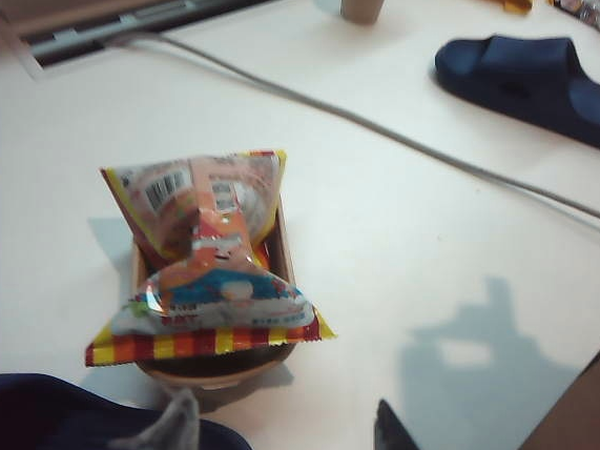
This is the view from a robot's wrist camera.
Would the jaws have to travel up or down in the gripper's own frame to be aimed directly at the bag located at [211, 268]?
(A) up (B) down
(B)
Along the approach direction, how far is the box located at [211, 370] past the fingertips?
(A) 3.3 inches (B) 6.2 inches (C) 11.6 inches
(B)
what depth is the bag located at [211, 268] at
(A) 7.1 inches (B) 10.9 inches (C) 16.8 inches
(B)
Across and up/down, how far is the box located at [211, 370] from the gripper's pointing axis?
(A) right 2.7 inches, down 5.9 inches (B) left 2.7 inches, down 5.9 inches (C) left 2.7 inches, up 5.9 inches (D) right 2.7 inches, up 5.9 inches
(B)
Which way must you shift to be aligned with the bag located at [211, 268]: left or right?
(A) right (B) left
(B)
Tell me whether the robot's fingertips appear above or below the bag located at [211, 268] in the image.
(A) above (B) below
(B)
